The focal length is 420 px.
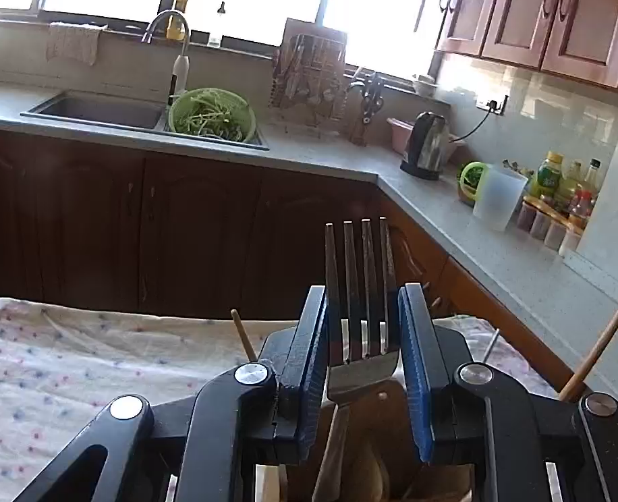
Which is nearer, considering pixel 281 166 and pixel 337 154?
pixel 281 166

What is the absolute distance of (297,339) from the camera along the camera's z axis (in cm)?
9.8

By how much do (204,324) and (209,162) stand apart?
72.4 centimetres

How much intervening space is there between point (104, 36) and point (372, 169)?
1.174 metres

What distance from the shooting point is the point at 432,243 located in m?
1.002

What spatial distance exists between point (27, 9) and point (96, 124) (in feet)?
3.141

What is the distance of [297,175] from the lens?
4.081ft

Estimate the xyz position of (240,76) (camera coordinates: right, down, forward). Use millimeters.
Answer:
(-290, -689, 1559)

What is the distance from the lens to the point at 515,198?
1031 mm

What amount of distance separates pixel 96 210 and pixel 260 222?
516 millimetres

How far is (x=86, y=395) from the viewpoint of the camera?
40.2 cm

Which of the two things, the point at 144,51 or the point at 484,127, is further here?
the point at 484,127

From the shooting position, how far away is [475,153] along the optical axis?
162.4 cm

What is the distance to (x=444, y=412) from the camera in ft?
0.244

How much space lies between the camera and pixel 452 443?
0.223 feet

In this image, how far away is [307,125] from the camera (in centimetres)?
161.9

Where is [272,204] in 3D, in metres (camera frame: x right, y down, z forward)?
(-0.114, -0.140, 1.272)

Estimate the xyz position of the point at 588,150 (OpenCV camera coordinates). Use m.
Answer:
(0.882, -0.294, 1.076)

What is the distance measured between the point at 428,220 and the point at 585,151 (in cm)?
62.2

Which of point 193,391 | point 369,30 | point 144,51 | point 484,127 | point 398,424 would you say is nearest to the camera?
point 398,424

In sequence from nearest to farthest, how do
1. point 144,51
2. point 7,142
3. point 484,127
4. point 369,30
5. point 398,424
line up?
point 398,424, point 7,142, point 144,51, point 484,127, point 369,30

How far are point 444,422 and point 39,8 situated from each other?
6.757ft
